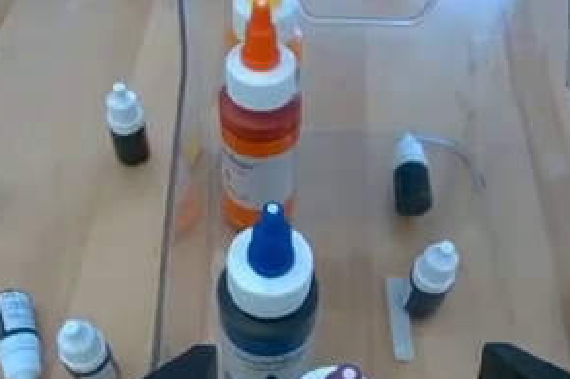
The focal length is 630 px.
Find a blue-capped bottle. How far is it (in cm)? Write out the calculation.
Location: (265, 284)
Edges: (218, 308), (318, 308)
Span in the image = 318 − 218 = 100 px
True span ≈ 3.3 cm
Distance = focal length × true span ÷ span in the image = 630 × 3.3 ÷ 100 = 20.8 cm
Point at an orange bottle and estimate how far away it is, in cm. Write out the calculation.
Location: (257, 102)
Edges: (220, 114), (300, 114)
Span in the image = 300 − 220 = 80 px
True span ≈ 3.3 cm
Distance = focal length × true span ÷ span in the image = 630 × 3.3 ÷ 80 = 26.0 cm
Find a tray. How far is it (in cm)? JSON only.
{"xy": [438, 34], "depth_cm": 42.0}
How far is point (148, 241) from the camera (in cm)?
31.8
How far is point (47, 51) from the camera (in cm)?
39.3
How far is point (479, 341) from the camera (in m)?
0.29
